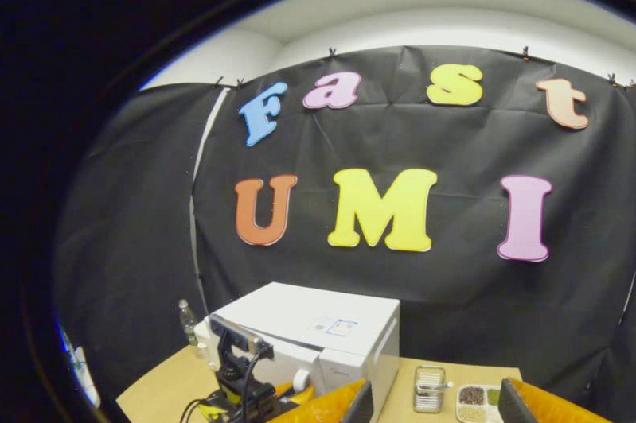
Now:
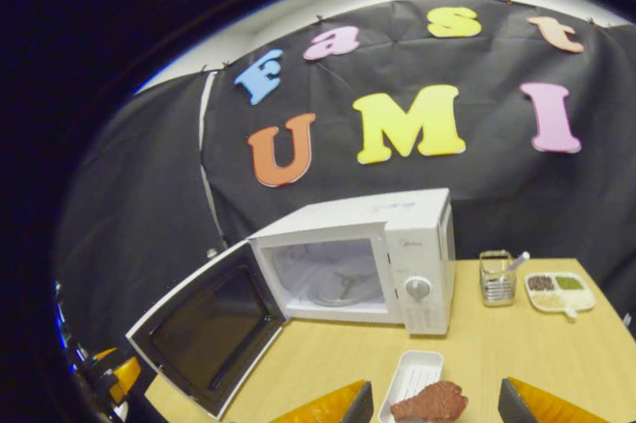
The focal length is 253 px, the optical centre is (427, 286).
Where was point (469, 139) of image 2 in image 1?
[436, 237]
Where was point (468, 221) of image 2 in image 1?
[418, 323]
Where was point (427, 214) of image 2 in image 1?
[363, 341]
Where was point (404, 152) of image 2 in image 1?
[372, 242]
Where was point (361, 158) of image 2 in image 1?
[331, 240]
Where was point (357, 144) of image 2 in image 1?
[330, 222]
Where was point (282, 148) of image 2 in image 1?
[263, 206]
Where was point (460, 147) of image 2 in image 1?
[425, 246]
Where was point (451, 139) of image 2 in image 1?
[419, 236]
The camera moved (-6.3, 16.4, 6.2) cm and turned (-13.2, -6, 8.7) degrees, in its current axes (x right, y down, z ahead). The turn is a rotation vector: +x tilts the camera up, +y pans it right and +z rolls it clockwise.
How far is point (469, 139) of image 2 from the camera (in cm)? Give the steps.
Match in image 1: (436, 237)
Lens distortion: too large to triangulate
Estimated depth ≈ 66.1 cm
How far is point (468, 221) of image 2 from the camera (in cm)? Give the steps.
Match in image 1: (418, 323)
Lens distortion: too large to triangulate
Estimated depth ≈ 80.6 cm
